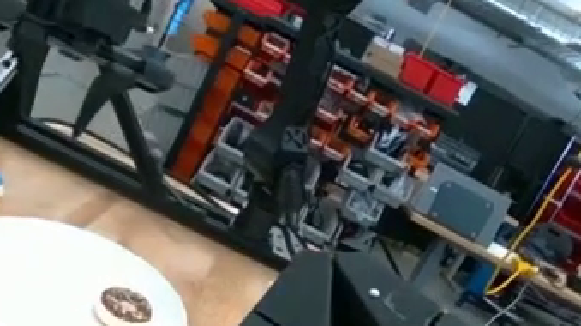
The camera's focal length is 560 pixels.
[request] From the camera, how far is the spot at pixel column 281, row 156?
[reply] 0.70 metres.
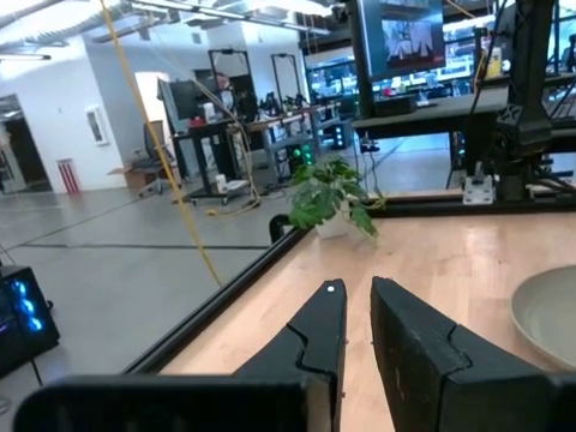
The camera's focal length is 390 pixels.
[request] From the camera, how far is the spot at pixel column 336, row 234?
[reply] 0.68 metres.
